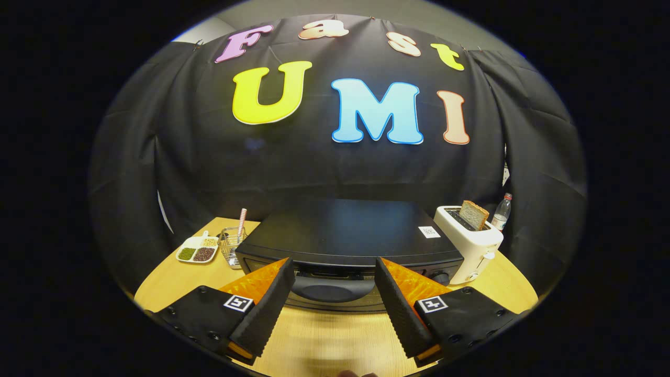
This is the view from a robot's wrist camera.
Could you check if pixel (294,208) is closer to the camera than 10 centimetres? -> No
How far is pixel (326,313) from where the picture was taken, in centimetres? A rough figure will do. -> Depth: 22 centimetres.
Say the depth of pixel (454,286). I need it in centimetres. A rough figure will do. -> Roughly 27 centimetres from the viewpoint.
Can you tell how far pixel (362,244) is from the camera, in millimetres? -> Roughly 217 millimetres.
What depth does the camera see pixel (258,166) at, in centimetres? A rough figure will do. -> Estimated at 55 centimetres.
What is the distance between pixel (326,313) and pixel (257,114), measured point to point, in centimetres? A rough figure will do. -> Best guess: 69 centimetres.
